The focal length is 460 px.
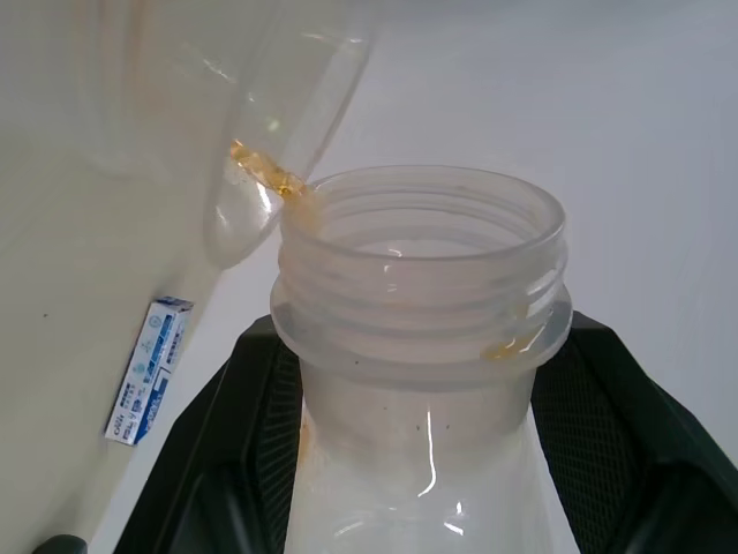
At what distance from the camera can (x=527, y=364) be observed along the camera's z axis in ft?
0.238

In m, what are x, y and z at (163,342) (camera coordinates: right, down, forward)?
(-0.215, 0.072, 0.487)

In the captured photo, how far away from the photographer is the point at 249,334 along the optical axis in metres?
0.076

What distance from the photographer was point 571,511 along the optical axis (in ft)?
0.239

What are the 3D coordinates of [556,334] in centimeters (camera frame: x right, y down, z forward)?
(3.2, 1.0, 7.5)

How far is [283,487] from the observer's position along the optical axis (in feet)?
0.224

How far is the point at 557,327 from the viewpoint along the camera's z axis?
0.248ft

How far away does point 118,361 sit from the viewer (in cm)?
45.8

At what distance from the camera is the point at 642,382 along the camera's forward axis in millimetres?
66

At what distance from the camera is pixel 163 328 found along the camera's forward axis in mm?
485

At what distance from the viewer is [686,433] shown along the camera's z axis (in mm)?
61

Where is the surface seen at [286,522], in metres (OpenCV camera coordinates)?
(-0.012, 0.038, 0.070)
